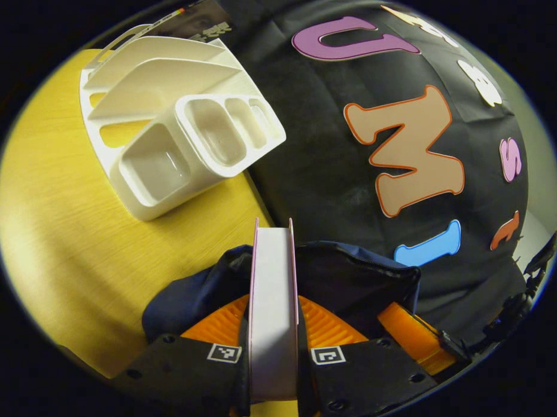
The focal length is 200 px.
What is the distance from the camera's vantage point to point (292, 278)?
0.123m

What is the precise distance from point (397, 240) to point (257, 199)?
0.449 metres

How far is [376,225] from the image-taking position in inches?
19.25

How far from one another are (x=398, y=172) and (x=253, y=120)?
0.371 m

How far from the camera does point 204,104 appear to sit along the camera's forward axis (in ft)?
0.537

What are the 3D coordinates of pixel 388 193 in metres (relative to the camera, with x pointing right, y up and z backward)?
(0.287, 0.045, -0.440)

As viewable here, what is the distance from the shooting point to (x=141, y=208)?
0.166m

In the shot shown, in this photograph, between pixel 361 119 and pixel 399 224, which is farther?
pixel 399 224

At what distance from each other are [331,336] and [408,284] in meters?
0.122

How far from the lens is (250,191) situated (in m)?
0.529

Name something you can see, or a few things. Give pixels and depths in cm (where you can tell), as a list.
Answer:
- pink book (272, 306): 10.7 cm
- dark blue schoolbag (350, 279): 19.3 cm
- yellow wooden table (75, 233)

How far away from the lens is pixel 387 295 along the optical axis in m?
0.162

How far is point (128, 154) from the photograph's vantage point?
14.4cm

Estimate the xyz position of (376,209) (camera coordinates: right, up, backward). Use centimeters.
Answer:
(26.4, -0.1, -46.9)

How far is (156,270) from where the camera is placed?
0.175 metres

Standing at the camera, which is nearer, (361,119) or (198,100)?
(198,100)

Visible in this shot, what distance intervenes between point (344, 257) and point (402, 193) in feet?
1.195

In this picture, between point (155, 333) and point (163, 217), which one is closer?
point (155, 333)
